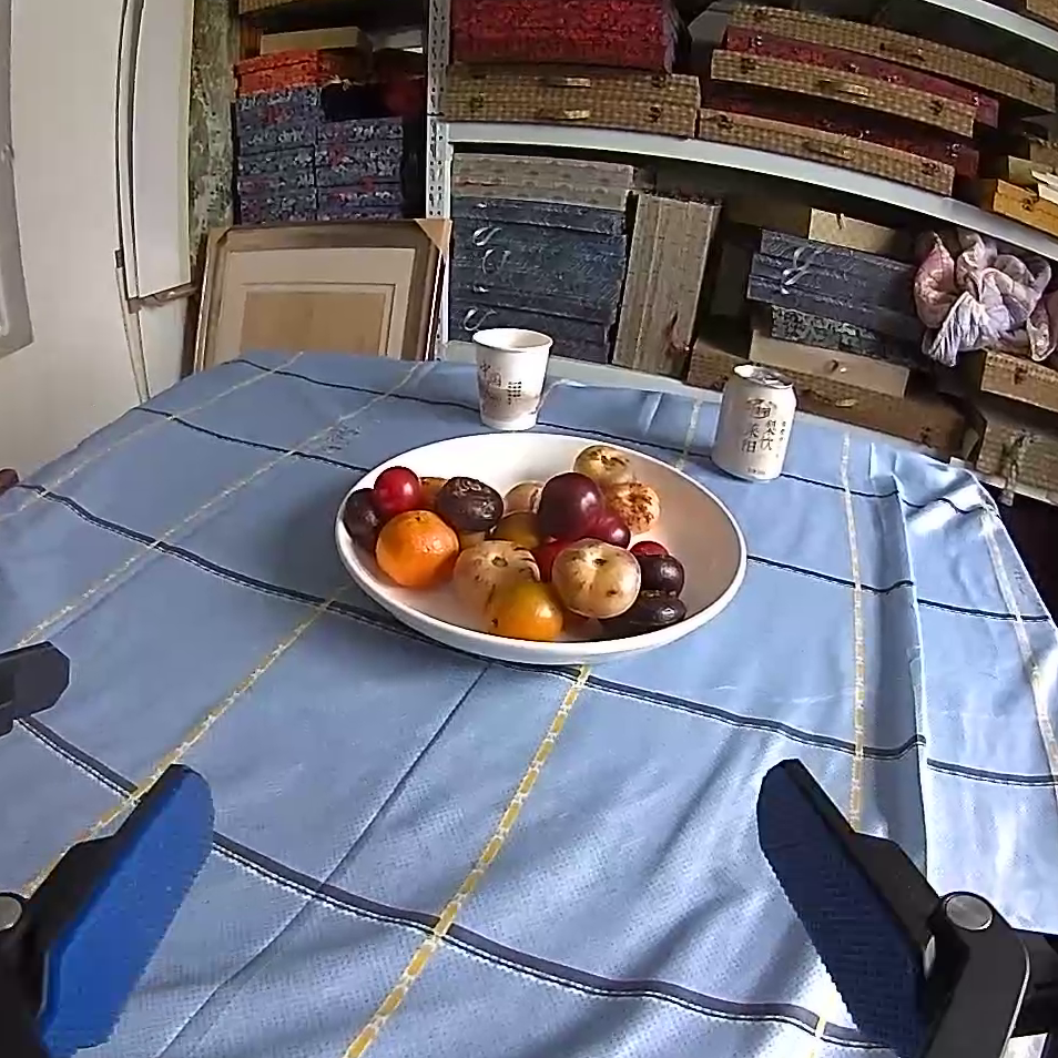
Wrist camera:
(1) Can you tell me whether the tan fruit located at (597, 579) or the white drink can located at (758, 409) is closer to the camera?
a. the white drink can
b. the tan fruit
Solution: b
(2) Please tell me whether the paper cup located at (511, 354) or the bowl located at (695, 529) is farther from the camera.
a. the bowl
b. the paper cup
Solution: b
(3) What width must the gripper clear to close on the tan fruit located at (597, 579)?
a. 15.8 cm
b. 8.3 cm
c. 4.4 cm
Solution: c
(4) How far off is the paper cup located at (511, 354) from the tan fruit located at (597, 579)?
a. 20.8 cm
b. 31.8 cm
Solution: b
